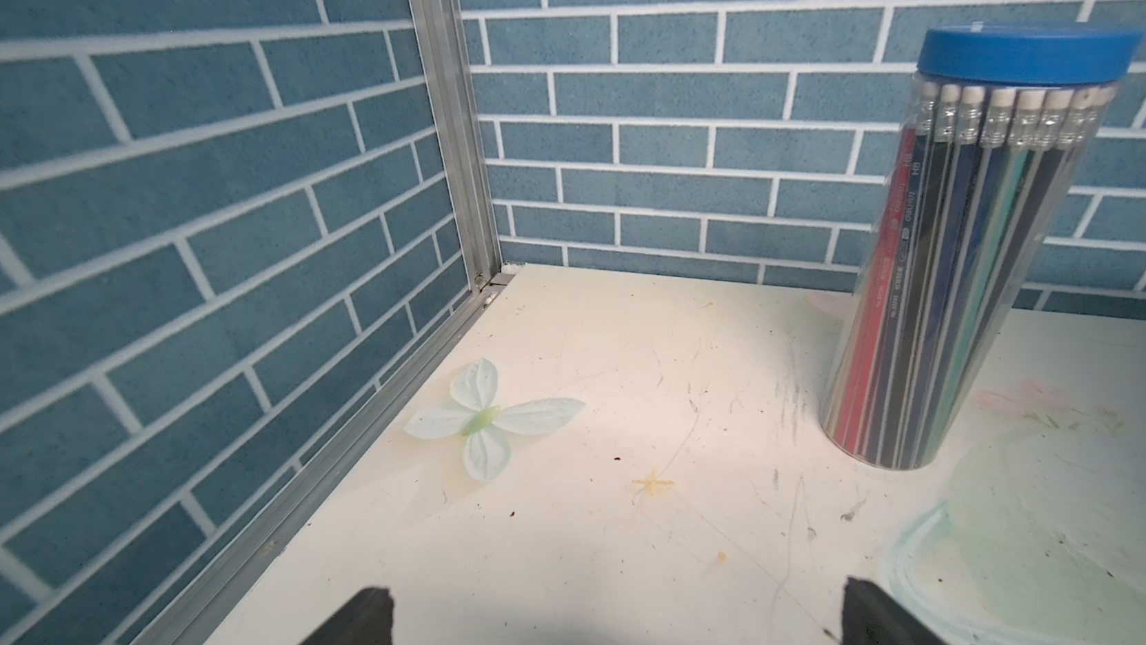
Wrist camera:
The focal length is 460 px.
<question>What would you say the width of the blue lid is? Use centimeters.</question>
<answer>Looks like 2.0 centimetres.</answer>
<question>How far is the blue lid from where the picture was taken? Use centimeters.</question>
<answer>Roughly 16.5 centimetres from the viewpoint.</answer>
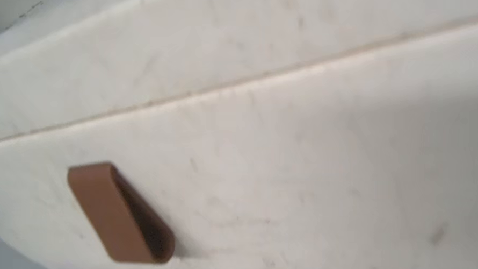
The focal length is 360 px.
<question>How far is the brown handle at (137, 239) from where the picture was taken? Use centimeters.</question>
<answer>Roughly 11.2 centimetres from the viewpoint.</answer>
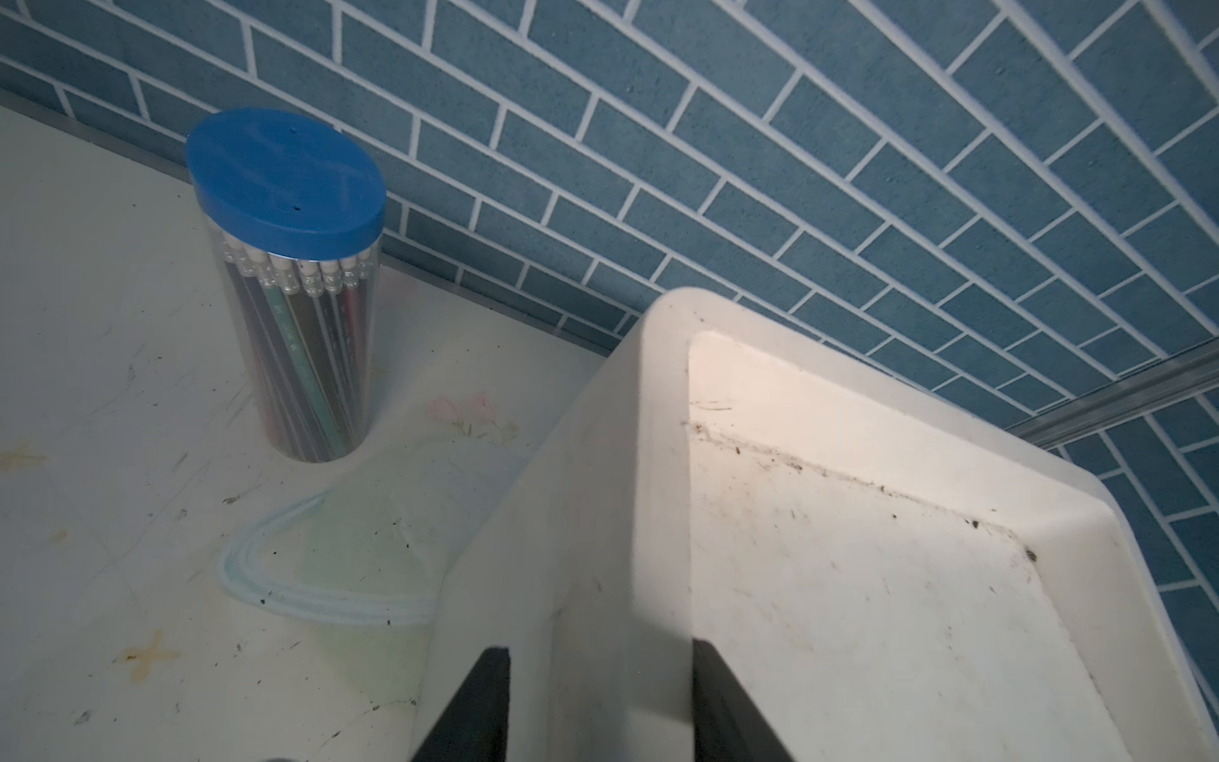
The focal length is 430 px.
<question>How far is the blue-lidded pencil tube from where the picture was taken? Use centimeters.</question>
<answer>Roughly 17.2 centimetres from the viewpoint.</answer>
